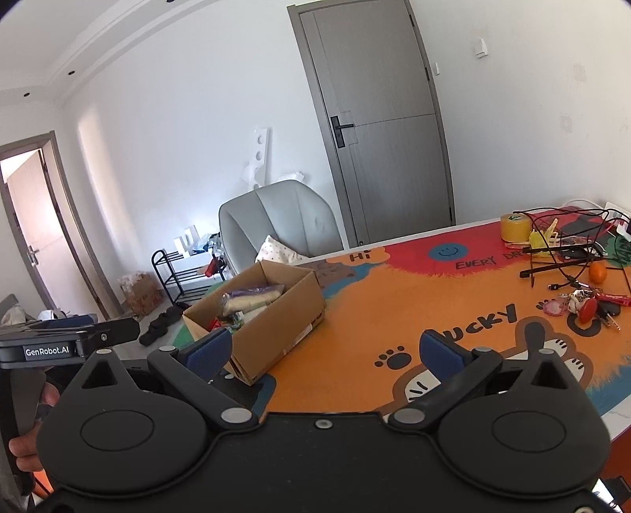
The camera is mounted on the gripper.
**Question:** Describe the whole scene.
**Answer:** A room with white walls has a table with a colorful, cartoon-style covering, an open box of items on one side and a tangle of black cables on the other. Behind the table are a grey chair, a small black rack and a closed grey door, with another doorway on the left. Dark gripper parts fill the bottom of the view.

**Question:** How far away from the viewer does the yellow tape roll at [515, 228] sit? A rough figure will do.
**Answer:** Maybe 2 ft.

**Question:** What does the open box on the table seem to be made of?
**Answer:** Brown cardboard

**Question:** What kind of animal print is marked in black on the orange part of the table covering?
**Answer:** Paw

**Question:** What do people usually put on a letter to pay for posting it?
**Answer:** A postage stamp

